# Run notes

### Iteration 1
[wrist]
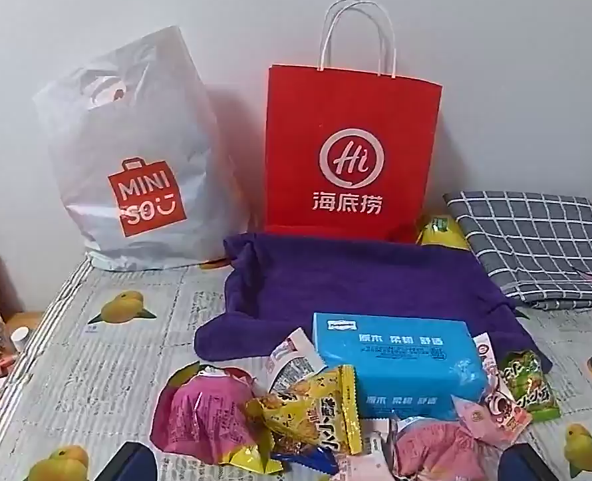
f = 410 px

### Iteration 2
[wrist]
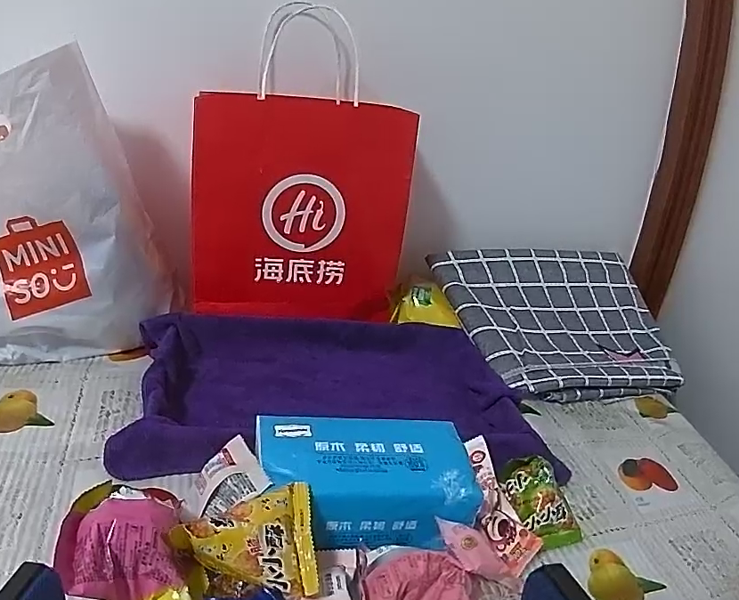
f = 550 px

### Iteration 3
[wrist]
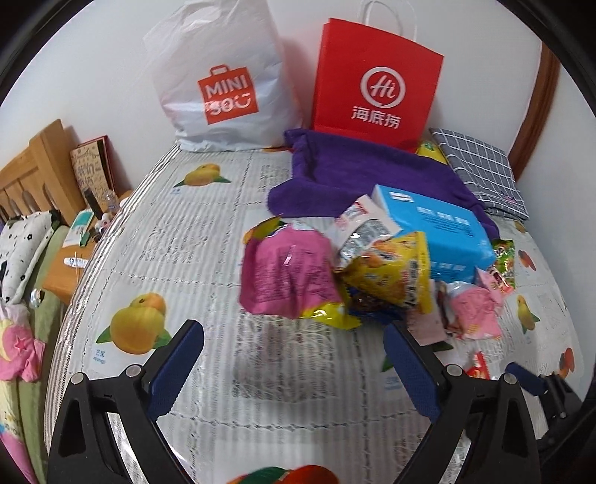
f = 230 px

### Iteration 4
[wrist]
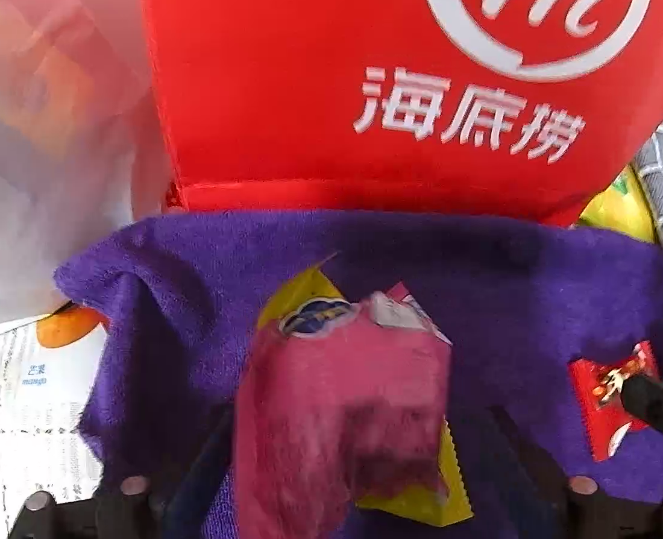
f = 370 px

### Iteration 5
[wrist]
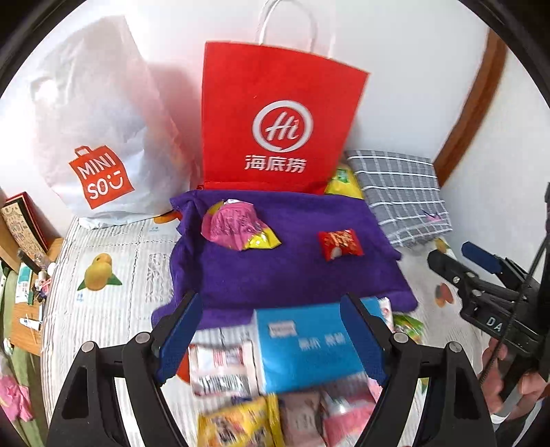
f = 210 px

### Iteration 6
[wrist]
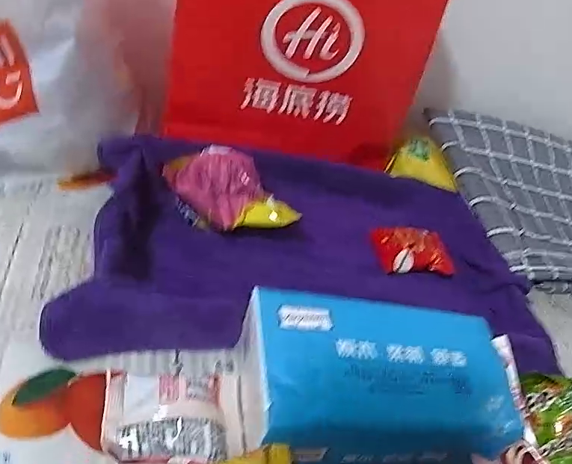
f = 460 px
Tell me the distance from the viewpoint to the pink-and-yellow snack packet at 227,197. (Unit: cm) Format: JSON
{"value_cm": 33.7}
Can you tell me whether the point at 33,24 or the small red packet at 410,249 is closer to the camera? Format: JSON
{"value": "point at 33,24"}
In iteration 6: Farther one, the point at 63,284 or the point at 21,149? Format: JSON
{"value": "point at 21,149"}
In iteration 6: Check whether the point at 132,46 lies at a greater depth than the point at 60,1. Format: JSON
{"value": true}
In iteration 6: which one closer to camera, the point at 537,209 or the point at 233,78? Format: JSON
{"value": "point at 233,78"}
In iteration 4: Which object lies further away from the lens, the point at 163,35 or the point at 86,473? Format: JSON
{"value": "point at 86,473"}
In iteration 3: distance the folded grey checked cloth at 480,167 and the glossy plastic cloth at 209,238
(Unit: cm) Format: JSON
{"value_cm": 62.9}
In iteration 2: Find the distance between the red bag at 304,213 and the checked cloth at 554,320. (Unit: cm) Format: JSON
{"value_cm": 35.0}
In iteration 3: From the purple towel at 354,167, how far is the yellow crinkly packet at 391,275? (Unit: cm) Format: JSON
{"value_cm": 27.6}
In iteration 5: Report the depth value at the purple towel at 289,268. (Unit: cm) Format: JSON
{"value_cm": 30.3}
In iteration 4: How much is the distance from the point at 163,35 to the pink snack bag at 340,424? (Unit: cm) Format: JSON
{"value_cm": 11.5}
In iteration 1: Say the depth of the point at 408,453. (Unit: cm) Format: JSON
{"value_cm": 25.6}
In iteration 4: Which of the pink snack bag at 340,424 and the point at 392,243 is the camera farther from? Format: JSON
{"value": "point at 392,243"}
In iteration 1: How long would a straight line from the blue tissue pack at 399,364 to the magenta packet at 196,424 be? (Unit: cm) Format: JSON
{"value_cm": 17.1}
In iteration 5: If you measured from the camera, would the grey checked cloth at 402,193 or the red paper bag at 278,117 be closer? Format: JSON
{"value": "red paper bag"}
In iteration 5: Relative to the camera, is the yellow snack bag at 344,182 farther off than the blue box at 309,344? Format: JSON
{"value": true}
